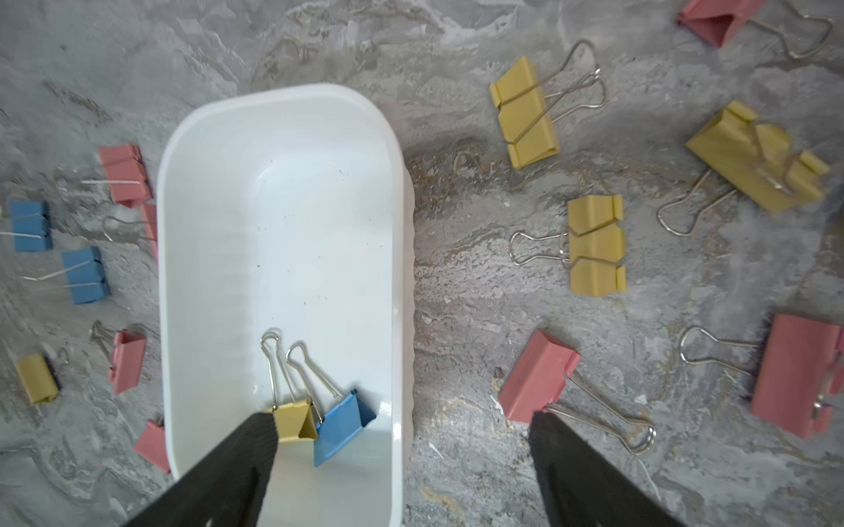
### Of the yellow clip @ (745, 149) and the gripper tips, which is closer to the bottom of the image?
the gripper tips

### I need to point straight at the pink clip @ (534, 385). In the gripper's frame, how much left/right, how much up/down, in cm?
7.5cm to the right; 5.0cm down

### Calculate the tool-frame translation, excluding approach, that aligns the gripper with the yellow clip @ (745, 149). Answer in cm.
15.9cm to the right; 6.9cm up

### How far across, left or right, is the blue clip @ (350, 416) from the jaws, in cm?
4.0cm to the left

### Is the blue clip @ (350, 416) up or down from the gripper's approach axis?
down

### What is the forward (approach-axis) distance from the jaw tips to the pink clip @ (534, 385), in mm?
62mm

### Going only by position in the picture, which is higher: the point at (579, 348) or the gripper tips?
the point at (579, 348)

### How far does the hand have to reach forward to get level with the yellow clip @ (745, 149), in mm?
84mm

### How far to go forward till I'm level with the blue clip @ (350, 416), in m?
0.080m

